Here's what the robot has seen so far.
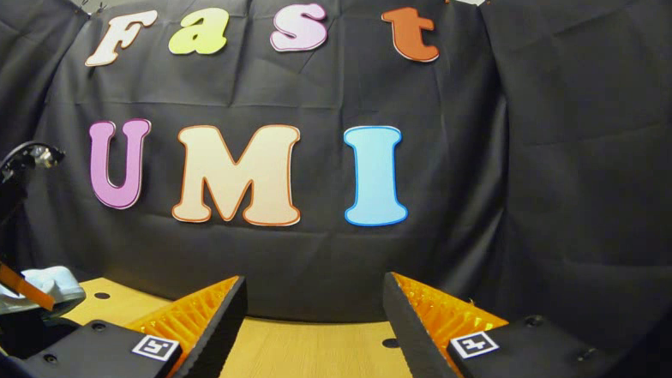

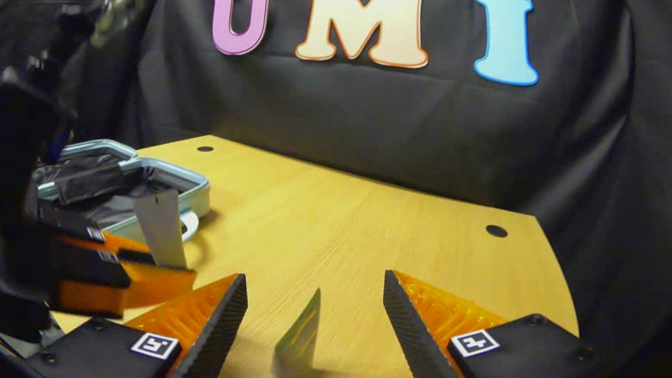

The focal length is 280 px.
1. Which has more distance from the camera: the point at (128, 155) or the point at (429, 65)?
The point at (429, 65).
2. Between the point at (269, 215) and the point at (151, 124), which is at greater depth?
The point at (151, 124).
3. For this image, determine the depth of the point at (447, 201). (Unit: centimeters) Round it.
69cm.
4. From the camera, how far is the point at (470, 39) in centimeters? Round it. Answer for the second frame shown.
57cm.
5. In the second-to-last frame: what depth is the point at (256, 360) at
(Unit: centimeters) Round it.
51cm.
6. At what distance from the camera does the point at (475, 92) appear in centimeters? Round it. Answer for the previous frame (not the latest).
81cm.
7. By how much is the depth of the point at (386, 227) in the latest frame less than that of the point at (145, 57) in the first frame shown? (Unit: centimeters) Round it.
15cm.
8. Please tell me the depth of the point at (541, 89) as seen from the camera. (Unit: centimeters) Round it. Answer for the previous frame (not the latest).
66cm.
